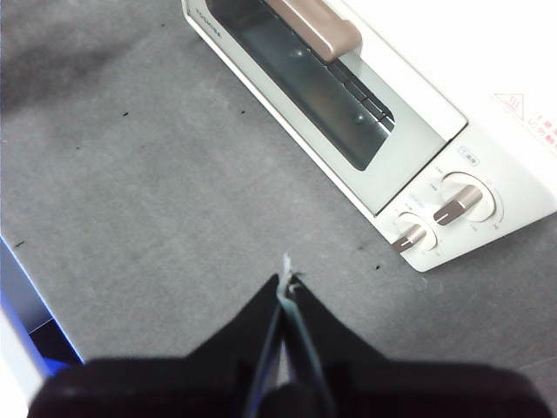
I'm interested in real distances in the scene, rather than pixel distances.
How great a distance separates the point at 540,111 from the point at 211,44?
1.062 ft

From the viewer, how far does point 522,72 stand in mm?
219

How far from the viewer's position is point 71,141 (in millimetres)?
385

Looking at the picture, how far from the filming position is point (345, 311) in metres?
0.364

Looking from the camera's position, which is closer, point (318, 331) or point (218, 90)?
point (318, 331)

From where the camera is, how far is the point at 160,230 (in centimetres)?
36.7

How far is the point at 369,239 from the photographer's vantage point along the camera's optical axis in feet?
1.284

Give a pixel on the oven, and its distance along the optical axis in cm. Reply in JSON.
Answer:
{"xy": [409, 97], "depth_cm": 23.6}

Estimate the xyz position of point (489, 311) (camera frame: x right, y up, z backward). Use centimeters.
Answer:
(19.7, -10.0, -38.1)

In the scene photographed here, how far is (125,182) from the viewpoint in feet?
1.242

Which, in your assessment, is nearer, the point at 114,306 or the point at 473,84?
the point at 473,84

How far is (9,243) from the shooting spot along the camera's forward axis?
34.5cm

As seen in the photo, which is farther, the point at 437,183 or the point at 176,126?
the point at 176,126

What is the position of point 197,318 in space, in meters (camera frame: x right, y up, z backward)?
(-0.077, -0.097, -0.346)

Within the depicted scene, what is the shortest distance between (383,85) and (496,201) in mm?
98

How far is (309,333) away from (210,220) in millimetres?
298

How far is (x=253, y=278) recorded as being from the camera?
0.364m

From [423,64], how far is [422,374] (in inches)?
7.91
